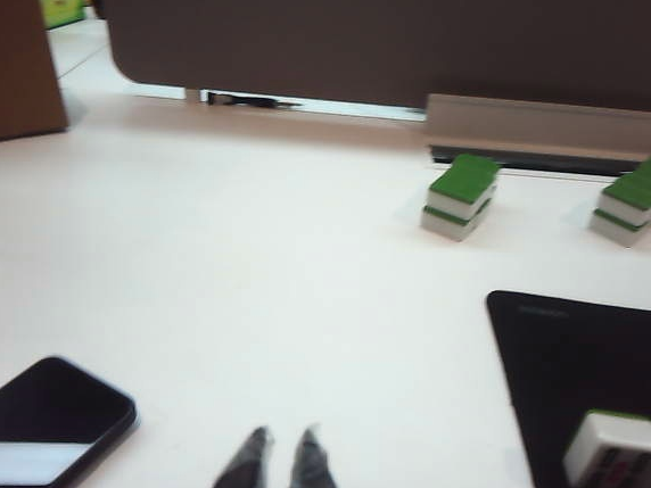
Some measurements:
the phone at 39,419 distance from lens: 0.277 m
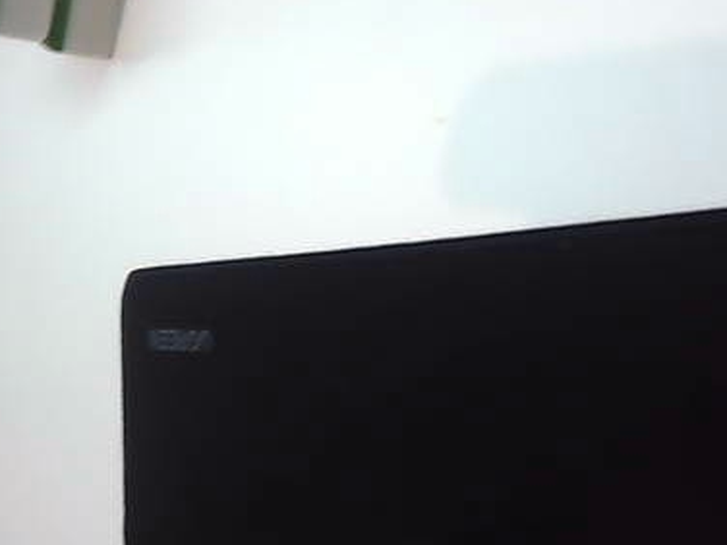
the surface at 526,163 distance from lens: 0.166 m
